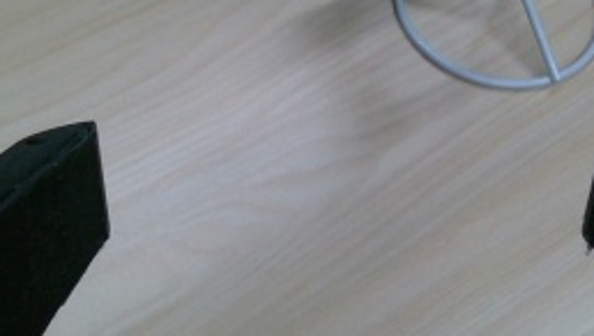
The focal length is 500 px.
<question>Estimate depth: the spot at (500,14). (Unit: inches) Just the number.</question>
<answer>13</answer>
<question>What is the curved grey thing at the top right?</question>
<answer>It looks like part of a round frame made of thick wire or thin rod, with a straight bar joined to it.</answer>
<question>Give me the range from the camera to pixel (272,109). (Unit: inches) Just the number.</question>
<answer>12</answer>
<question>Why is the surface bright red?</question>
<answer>It isn't red; it's a pale wood colour.</answer>
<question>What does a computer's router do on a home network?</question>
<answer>It directs data between devices and the internet.</answer>
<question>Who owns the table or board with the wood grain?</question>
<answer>I can't tell who owns it from a photo.</answer>
